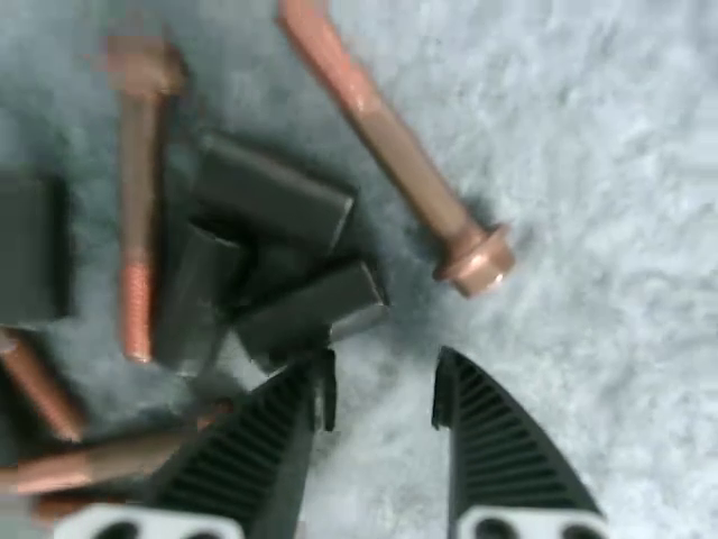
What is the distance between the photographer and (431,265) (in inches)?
4.93

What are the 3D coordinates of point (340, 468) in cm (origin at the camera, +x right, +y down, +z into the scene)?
(-0.9, 5.4, 13.7)

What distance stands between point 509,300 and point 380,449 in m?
0.052

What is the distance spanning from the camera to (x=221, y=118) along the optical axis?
0.122 metres

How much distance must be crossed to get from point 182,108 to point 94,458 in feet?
0.303

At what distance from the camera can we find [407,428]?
0.438 ft

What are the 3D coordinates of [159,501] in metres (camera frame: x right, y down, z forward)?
(-0.033, 0.035, 0.078)

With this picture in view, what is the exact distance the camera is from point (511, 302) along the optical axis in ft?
0.413

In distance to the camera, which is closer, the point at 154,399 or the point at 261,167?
the point at 261,167

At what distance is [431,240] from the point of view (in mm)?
124

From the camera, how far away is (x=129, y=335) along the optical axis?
0.126 metres

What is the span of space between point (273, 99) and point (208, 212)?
32 millimetres

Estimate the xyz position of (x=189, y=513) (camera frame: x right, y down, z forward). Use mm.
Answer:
(-27, 36, 75)

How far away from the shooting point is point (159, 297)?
0.417 feet

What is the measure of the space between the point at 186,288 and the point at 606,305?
10.1 centimetres

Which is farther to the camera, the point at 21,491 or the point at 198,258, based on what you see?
the point at 21,491

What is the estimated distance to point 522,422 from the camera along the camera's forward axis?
0.098 metres

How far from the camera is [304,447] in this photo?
0.108 meters

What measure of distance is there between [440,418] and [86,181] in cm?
10.3

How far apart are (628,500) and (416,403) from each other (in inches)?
2.41
